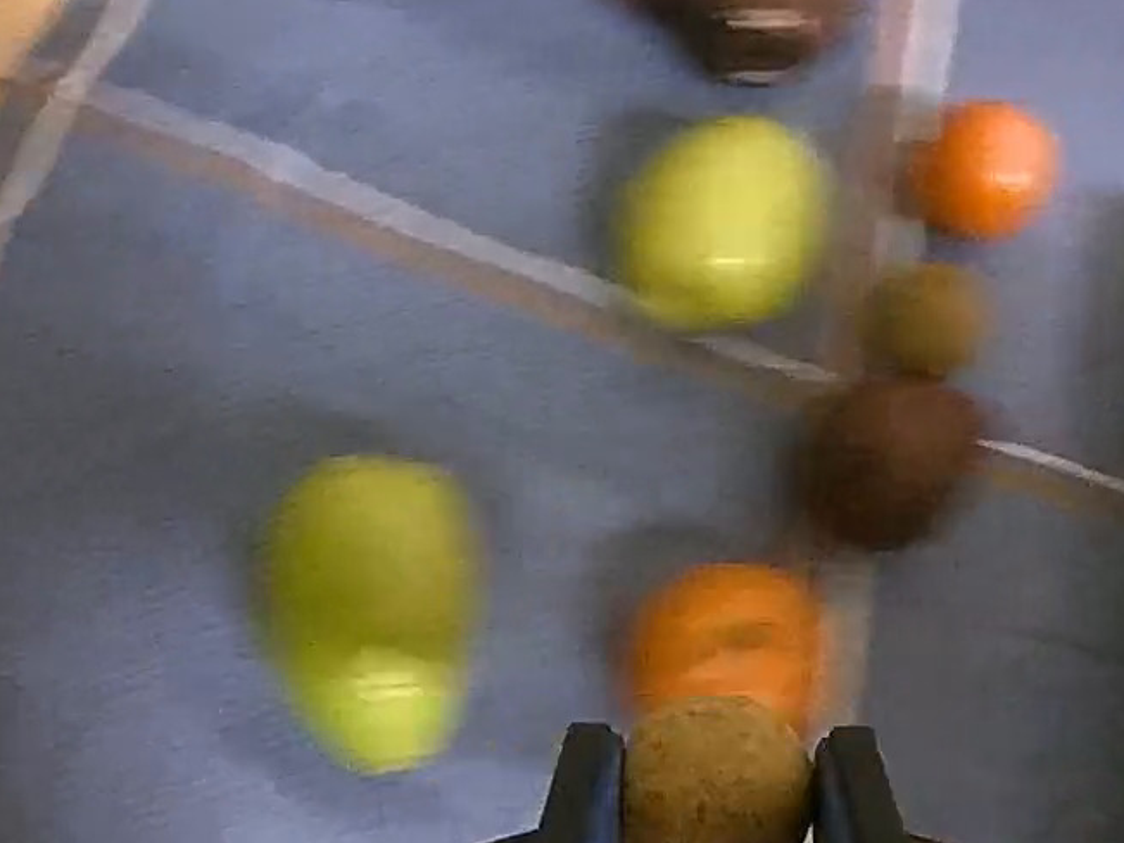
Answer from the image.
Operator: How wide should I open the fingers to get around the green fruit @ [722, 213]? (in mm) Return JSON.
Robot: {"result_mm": 42}
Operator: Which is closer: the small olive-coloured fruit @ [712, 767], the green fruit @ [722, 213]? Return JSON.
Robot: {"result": "small olive-coloured fruit"}
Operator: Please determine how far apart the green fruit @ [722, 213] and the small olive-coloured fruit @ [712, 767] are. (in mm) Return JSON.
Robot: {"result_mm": 123}
